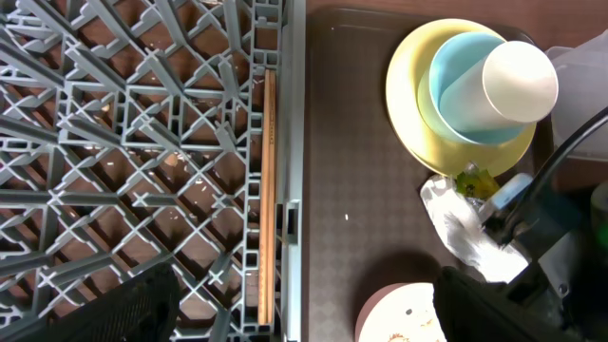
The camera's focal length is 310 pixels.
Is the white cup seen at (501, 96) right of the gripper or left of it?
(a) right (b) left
(a)

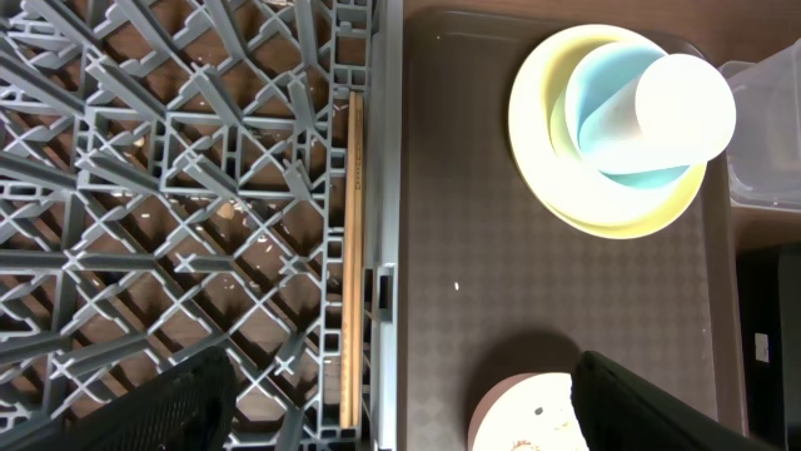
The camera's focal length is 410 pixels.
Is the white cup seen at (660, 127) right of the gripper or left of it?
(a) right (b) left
(a)

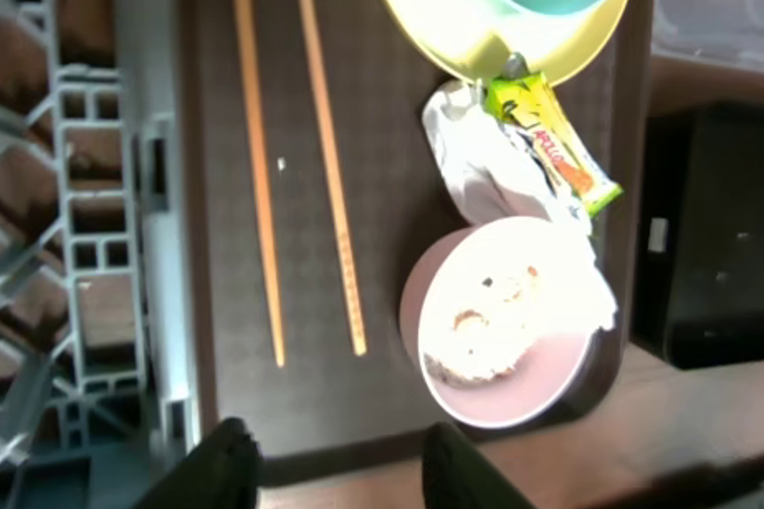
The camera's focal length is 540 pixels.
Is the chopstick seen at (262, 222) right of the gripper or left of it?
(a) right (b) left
(b)

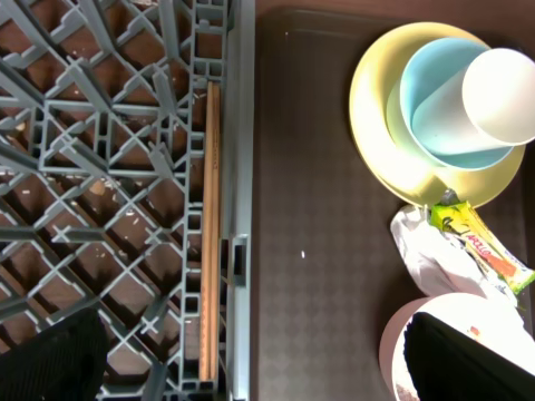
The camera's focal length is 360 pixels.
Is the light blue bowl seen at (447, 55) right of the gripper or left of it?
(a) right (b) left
(a)

